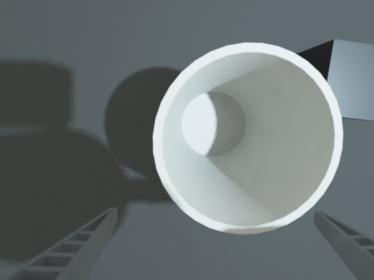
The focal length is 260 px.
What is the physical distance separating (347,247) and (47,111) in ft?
0.560

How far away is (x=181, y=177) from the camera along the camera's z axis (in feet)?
0.366

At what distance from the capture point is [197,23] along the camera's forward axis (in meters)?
0.166

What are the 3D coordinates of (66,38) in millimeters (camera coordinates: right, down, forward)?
(-74, -62, 162)

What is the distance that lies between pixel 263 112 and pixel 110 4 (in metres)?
0.113

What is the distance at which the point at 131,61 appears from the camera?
167mm

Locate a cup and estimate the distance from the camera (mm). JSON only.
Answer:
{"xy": [247, 138], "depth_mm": 166}

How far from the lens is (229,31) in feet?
0.551

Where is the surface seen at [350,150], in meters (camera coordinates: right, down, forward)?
(0.115, 0.007, 0.185)

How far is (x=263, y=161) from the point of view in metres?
0.138

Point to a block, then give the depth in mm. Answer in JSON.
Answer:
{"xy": [359, 76], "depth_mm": 138}

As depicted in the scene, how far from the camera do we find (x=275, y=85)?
0.116 m

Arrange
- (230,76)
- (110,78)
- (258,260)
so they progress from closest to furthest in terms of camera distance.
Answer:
(230,76) → (110,78) → (258,260)

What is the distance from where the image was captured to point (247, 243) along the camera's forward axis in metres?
0.189

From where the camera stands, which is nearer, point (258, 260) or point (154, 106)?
point (154, 106)

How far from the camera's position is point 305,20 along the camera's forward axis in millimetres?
170

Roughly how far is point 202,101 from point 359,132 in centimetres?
11.3

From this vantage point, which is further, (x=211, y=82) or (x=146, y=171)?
(x=146, y=171)

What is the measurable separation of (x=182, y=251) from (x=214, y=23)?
0.155 m
